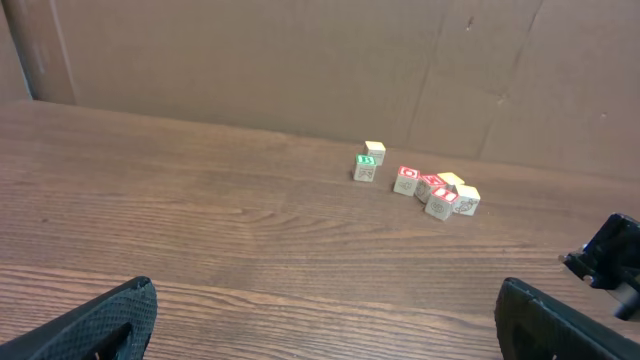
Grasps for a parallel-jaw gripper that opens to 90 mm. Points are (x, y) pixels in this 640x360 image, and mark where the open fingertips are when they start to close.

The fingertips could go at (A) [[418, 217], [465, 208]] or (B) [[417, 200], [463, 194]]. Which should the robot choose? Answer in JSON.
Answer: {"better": "B", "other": "finger_hits_object"}

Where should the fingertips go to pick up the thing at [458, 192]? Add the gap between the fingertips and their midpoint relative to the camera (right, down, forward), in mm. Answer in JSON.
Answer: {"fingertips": [[421, 204], [479, 211]], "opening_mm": 85, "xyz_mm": [180, 38, 450]}

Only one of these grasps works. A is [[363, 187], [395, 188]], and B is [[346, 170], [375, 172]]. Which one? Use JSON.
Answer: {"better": "B", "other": "misses"}

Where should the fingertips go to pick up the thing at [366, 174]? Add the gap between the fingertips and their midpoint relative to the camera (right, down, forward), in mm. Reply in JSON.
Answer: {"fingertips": [[348, 165], [367, 182]], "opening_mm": 53, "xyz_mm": [56, -11, 498]}

